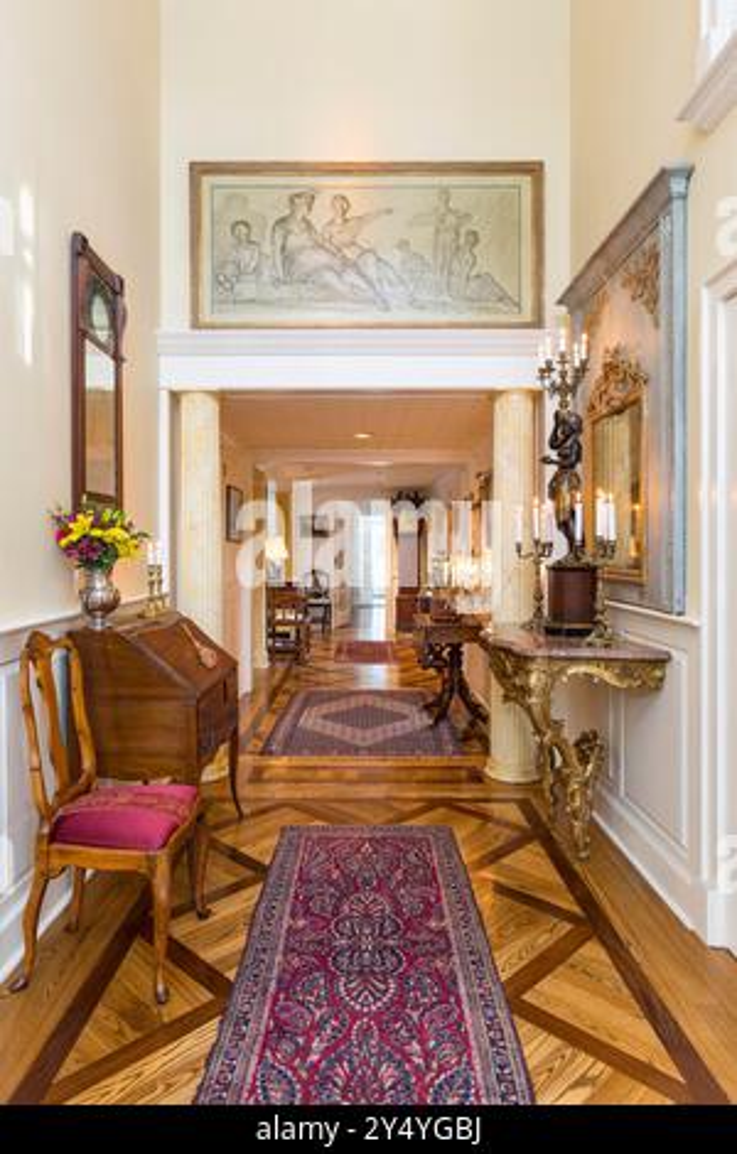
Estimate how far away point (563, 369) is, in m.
3.158
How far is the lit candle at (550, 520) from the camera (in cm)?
340.4
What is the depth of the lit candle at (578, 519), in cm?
326.2
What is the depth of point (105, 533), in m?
2.598
